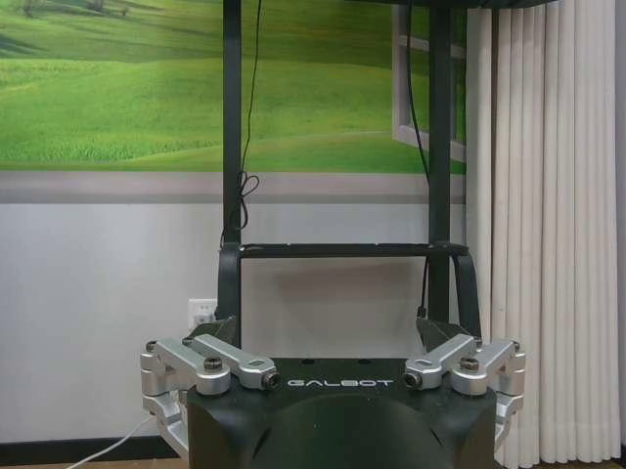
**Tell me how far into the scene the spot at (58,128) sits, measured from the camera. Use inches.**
Approximately 38.8 in.

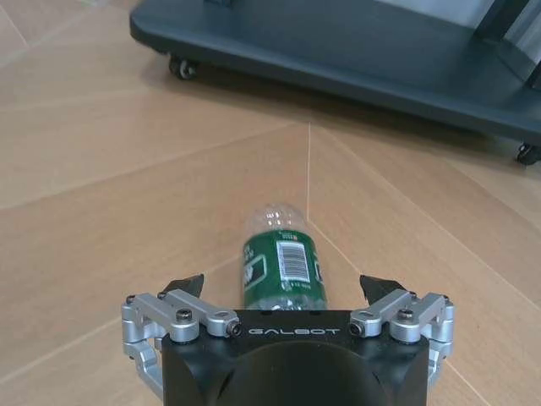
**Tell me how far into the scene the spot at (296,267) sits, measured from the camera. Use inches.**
Approximately 8.6 in.

